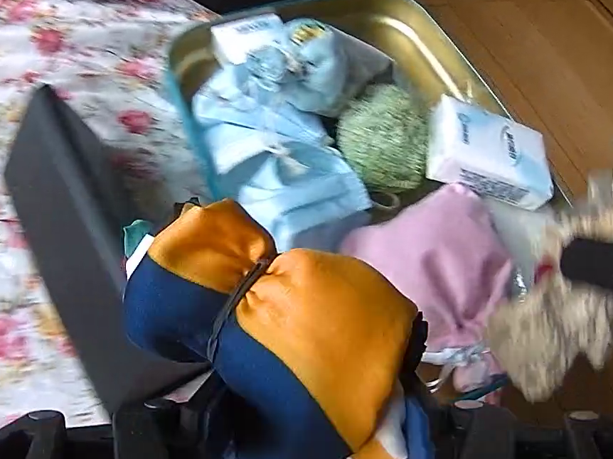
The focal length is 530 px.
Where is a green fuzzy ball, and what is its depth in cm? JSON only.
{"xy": [380, 138], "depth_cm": 29.0}
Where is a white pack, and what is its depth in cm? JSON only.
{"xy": [491, 158], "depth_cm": 27.9}
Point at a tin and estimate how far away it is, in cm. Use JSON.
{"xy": [427, 27], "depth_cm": 36.9}
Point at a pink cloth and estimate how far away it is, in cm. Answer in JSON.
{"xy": [427, 256], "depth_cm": 25.5}
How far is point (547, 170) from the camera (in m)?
0.290
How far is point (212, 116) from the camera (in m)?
0.299
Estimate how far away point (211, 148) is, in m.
0.296
